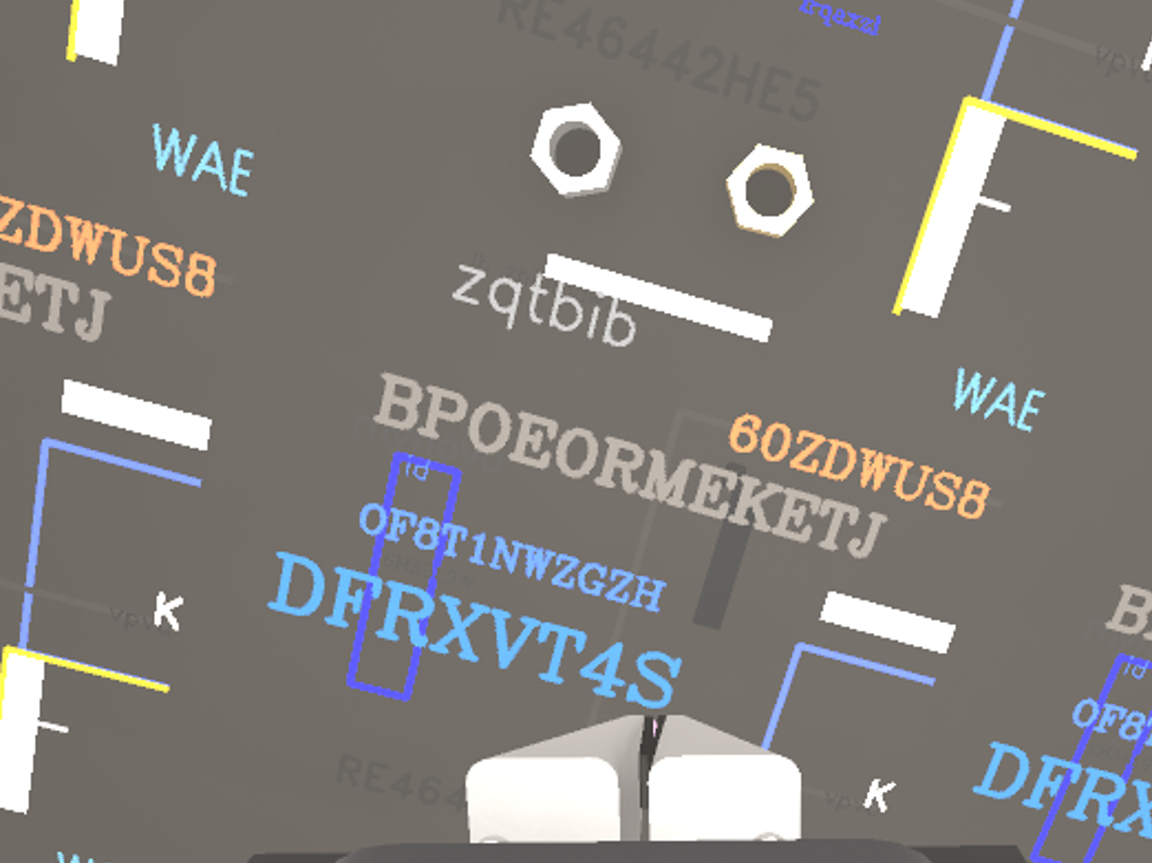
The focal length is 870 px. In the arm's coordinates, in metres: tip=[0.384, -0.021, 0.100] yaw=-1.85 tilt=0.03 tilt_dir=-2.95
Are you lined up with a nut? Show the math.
Nut: pixel (788, 171)
Going straight down, the gripper lands at: (665, 628)
Offset right in the picture ≈ 0.029 m
Offset up in the picture ≈ 0.103 m
Picture right, in the arm's axes = (cos(yaw), sin(yaw)) = (cos(-1.85), sin(-1.85)) = (-0.276, -0.961)
Picture up, in the arm's axes = (-sin(yaw), cos(yaw)) = (0.961, -0.276)
Move = offset right × picture right + offset up × picture up = 0.029 × (-0.276, -0.961) + 0.103 × (0.961, -0.276) = (0.091, -0.056) m
Target = tip + move = (0.384, -0.021) + (0.091, -0.056) = (0.475, -0.077) m
Distance to move = √(0.091² + (-0.056)²) = 0.107 m
Lined up (within 0.02 m)? 0.107 ≥ 0.02, so no
